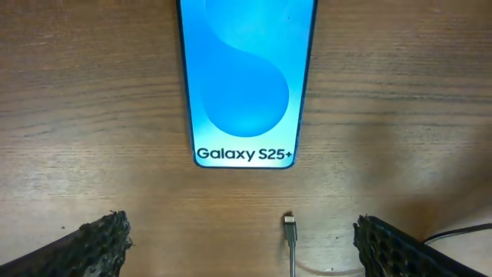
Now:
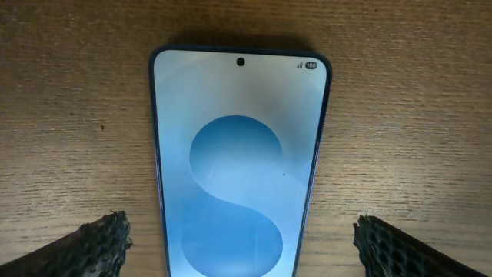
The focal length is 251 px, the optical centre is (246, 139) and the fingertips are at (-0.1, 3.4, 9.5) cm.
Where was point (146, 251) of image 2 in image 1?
[170, 113]
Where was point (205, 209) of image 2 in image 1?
[221, 60]
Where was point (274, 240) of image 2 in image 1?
[280, 90]
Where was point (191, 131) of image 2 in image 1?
out of view
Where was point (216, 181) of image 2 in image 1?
[230, 27]
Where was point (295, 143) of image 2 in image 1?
out of view
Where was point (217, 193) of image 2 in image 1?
[231, 40]
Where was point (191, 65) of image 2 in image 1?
out of view
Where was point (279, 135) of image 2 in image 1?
out of view
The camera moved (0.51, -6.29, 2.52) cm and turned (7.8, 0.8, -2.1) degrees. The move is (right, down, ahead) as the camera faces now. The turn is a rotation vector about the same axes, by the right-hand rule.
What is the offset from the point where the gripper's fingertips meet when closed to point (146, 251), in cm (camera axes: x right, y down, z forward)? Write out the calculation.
Match in image 1: (170, 113)
Lens distortion: small
Without the rotation = (170, 113) rotated by (-7.8, -0.8, 2.1) degrees = (167, 144)
Disparity in y = 144 - 251 = -107 px
Pixels from centre = 144 - 139 = 5 px
Depth = (focal length × move down - pixels from centre × move ahead) / disparity = (251 × (-6.29) - 5 × 2.52) / (-107) = (-1578.79 - 12.6) / (-107) = -1591.39 / (-107) = 14.9 cm
Right of the camera ≈ -6.0 cm
Down from the camera ≈ 6.8 cm
Offset = (right, down, depth) - fingertips = (-6.0, 6.8, 14.9) - (-0.1, 3.4, 9.5) = (-5.9, 3.4, 5.4) cm
Would closing now pinch that exact spot? no
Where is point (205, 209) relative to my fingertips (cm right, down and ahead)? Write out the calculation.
Match in image 1: (221, 60)
Lens distortion: small
Without the rotation = (221, 60) rotated by (-7.8, -0.8, 2.1) degrees = (221, 95)
Disparity in y = 95 - 209 = -114 px
Pixels from centre = 95 - 139 = -44 px
Depth = (focal length × move down - pixels from centre × move ahead) / disparity = (251 × (-6.29) - (-44) × 2.52) / (-114) = (-1578.79 - (-110.88)) / (-114) = -1467.91 / (-114) = 12.9 cm
Right of the camera = (x - centre x) × depth / focal length = (205 - 246) × 12.9 / 251 = -2.1 cm
Down from the camera = (y - centre y) × depth / focal length = (209 - 139) × 12.9 / 251 = 3.6 cm
Offset = (right, down, depth) - fingertips = (-2.1, 3.6, 12.9) - (-0.1, 3.4, 9.5) = (-2.0, 0.2, 3.4) cm
Would closing now pinch that exact spot? no
